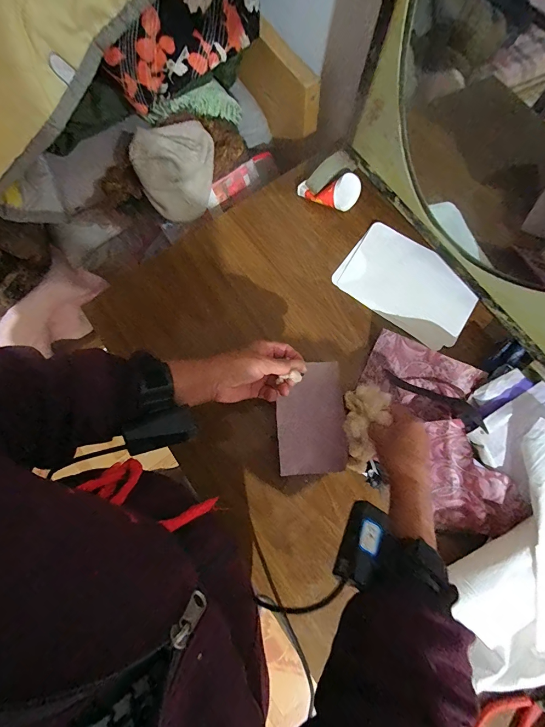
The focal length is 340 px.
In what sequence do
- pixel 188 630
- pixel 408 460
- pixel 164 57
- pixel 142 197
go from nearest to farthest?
pixel 188 630
pixel 408 460
pixel 164 57
pixel 142 197

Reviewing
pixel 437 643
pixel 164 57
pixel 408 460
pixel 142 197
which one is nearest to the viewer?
pixel 437 643

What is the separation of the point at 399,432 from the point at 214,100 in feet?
2.038

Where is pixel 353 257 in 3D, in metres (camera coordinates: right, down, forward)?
(0.126, -0.165, 0.534)

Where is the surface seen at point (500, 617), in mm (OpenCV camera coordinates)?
(255, 284, 384)

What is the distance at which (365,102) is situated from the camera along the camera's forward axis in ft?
1.484

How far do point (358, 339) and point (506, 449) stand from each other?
0.229 m

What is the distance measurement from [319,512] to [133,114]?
2.160 ft

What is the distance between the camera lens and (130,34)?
0.439 metres

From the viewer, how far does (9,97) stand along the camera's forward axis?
0.423 meters

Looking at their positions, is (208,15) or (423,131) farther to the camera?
(423,131)

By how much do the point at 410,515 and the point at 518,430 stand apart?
0.632 feet

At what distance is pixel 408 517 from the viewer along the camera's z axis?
33.3cm

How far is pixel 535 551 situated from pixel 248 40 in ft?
2.588

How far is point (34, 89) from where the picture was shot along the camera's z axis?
424mm

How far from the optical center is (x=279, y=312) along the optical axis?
1.713ft

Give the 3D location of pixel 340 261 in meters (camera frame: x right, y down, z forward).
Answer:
(0.106, -0.159, 0.536)

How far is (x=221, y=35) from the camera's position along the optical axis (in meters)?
0.486

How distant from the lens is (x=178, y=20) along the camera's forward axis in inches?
18.02

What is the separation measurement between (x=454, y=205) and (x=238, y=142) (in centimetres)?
37.2

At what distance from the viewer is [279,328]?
0.516m

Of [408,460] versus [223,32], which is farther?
[223,32]
